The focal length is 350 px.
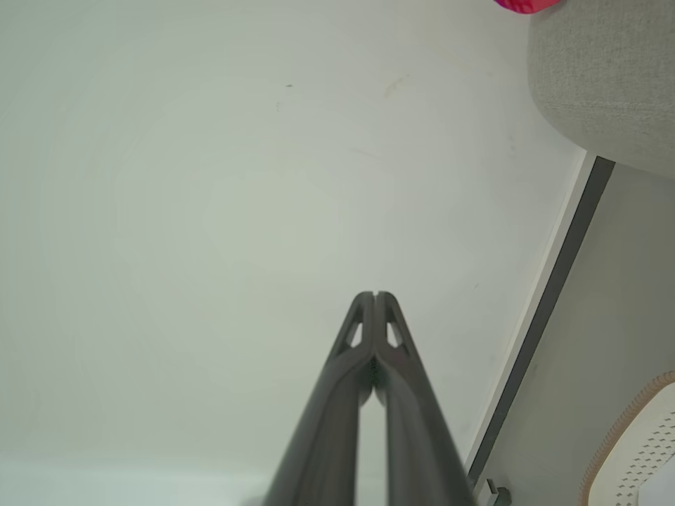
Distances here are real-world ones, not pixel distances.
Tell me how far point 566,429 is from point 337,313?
552 millimetres

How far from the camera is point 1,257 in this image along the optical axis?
70.8 centimetres

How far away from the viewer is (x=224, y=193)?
651 mm

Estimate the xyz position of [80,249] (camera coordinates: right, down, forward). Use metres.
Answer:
(-0.489, -0.006, 0.702)

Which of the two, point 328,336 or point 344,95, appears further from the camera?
point 328,336

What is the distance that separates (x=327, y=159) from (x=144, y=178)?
0.32 metres

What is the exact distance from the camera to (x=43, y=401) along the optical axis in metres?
0.85

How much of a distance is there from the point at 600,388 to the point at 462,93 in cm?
59.4

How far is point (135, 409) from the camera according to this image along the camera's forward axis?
2.823ft

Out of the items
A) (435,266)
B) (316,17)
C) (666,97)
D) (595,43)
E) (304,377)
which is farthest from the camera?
(304,377)

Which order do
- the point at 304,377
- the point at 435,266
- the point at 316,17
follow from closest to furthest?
the point at 316,17 → the point at 435,266 → the point at 304,377

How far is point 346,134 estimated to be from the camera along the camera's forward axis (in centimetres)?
60.0

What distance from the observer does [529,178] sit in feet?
2.01

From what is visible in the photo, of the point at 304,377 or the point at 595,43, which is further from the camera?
the point at 304,377

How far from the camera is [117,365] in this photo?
0.81m

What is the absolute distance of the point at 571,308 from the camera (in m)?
0.68

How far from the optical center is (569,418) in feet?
2.09

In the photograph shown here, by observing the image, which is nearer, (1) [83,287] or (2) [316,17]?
(2) [316,17]

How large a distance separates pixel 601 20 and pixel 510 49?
15.07 inches

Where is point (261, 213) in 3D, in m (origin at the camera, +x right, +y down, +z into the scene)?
(-0.140, -0.071, 0.662)

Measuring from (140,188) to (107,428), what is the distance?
648 mm

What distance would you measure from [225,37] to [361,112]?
229 mm

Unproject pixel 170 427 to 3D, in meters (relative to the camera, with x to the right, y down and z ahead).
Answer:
(-0.427, 0.446, 0.883)
